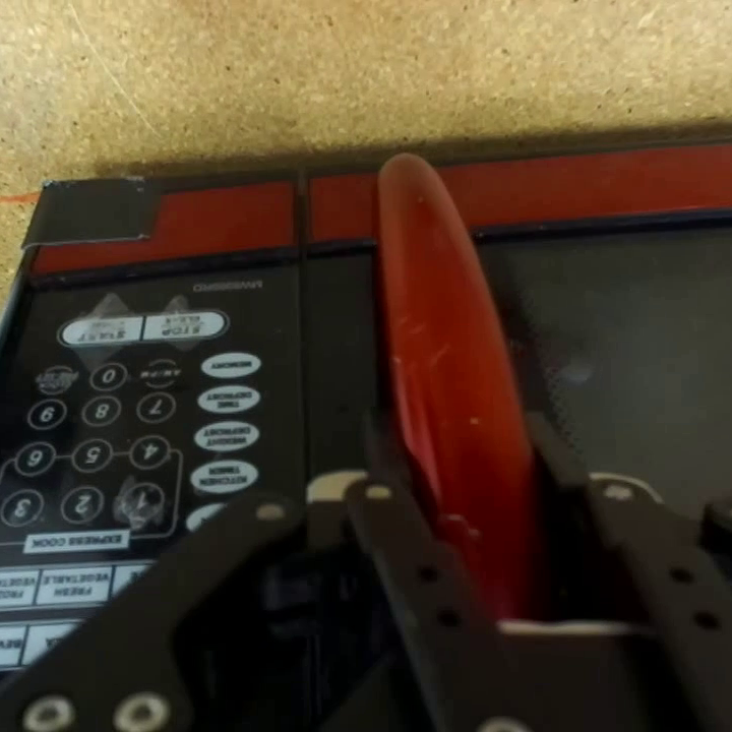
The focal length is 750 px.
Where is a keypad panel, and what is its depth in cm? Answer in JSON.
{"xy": [110, 427], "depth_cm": 20.6}
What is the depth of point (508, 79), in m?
0.285
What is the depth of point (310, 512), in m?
0.127
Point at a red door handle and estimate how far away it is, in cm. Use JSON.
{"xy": [450, 377], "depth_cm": 15.7}
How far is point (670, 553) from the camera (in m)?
0.105
